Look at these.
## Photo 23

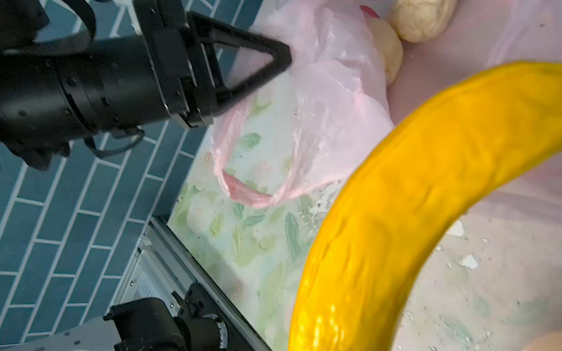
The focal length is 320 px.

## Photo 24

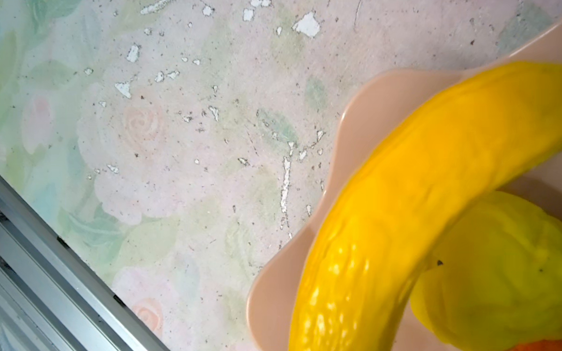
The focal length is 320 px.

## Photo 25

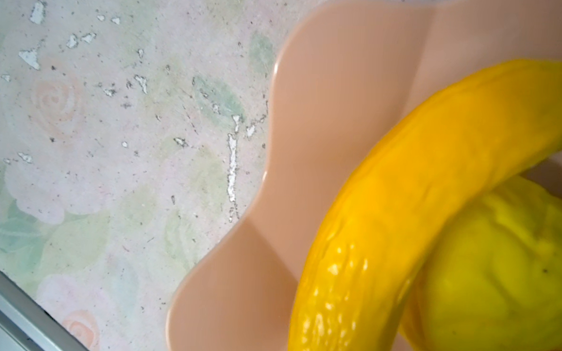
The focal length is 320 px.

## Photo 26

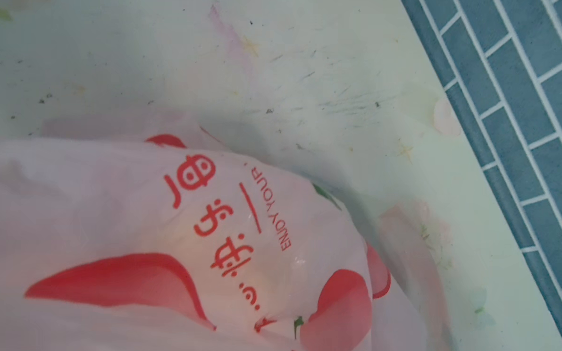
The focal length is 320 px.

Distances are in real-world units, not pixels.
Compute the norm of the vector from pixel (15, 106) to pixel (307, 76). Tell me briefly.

I get 23.9 cm.

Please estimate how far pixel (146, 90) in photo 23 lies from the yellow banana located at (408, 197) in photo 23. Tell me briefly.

About 21.9 cm.

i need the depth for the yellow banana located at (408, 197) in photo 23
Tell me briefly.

Looks like 6.2 cm.

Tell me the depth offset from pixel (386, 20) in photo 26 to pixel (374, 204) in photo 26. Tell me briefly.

Approximately -10.3 cm.

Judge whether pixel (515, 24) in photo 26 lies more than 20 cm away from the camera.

yep

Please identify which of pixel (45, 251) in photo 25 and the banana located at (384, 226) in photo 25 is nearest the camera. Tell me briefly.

The banana located at (384, 226) in photo 25 is closest.

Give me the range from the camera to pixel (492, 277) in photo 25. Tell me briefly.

About 7.6 cm.

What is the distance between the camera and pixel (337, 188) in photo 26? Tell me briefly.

Approximately 32.2 cm.

